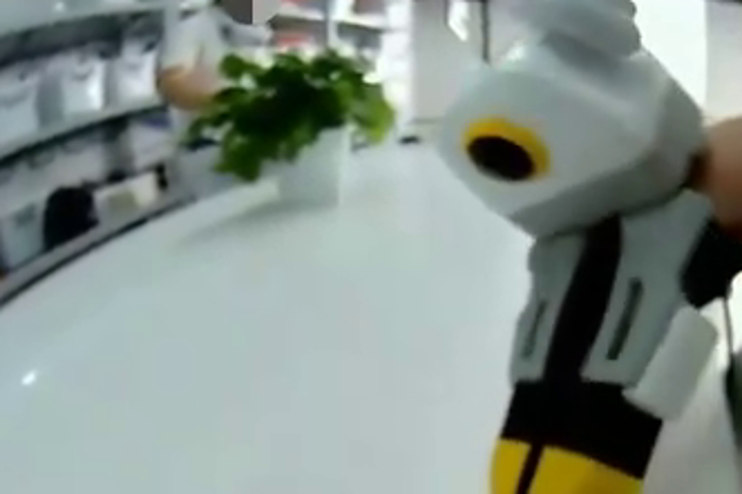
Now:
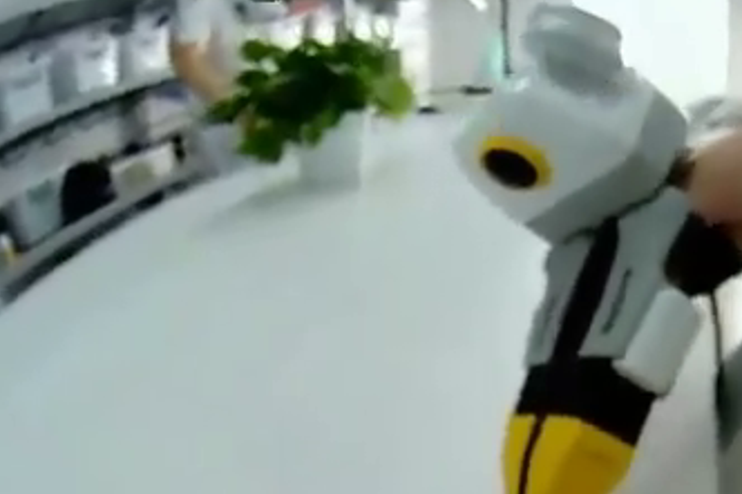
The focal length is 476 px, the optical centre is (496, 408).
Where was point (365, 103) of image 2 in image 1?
[343, 121]
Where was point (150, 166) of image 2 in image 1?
[133, 194]
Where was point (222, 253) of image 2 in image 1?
[192, 268]
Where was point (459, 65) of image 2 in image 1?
[441, 98]
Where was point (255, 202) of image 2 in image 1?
[235, 220]
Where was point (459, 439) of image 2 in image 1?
[432, 447]
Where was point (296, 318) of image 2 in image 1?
[259, 326]
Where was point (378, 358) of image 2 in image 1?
[344, 364]
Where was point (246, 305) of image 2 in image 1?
[210, 315]
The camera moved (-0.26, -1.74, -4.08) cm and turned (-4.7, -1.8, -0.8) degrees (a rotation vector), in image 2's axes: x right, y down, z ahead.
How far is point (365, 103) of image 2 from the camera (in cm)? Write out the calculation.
In image 1: (343, 121)
Lens distortion: too large to triangulate
Estimated depth ≈ 64.6 cm
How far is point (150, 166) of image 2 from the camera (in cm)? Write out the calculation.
In image 1: (133, 194)
Lens distortion: too large to triangulate
Estimated depth ≈ 169.6 cm
